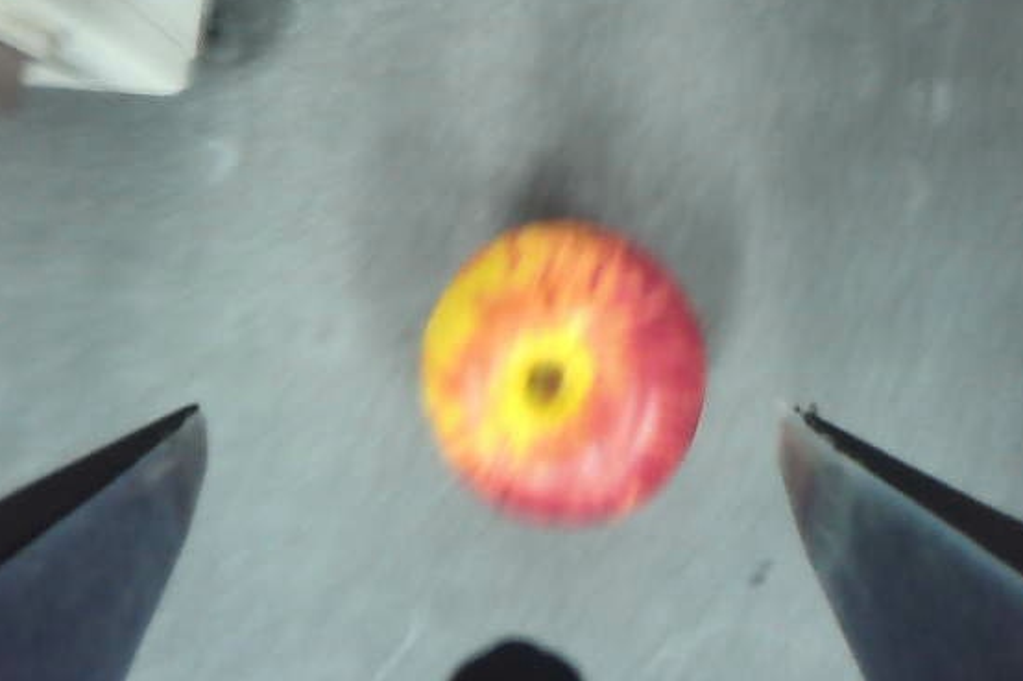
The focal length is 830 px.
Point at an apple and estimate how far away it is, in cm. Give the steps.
Pixel: (565, 360)
Edge pixels: (563, 222), (563, 523)
Apparent span = 523 - 222 = 301 px
Real span ~ 7.6 cm
Distance from the camera = focal length * real span / apparent span = 830 * 7.6 / 301 = 21.0 cm
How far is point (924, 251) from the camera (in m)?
0.256
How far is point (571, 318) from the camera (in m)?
0.200
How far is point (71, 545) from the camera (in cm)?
9.2
